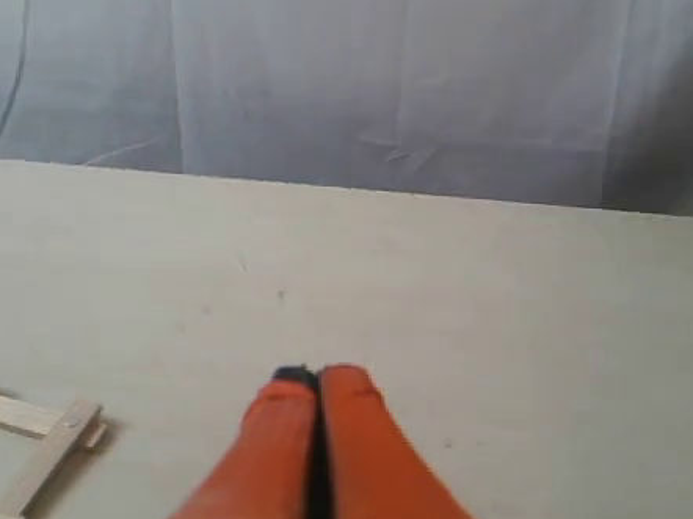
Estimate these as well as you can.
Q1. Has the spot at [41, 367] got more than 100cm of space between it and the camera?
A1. No.

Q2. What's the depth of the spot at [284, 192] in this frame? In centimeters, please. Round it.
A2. 75cm.

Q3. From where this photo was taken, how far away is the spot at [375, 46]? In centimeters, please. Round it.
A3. 79cm.

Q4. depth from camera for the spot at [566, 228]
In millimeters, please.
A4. 718mm.

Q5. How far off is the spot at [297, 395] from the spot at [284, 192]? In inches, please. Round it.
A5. 26in.

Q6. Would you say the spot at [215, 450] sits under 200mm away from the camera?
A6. No.

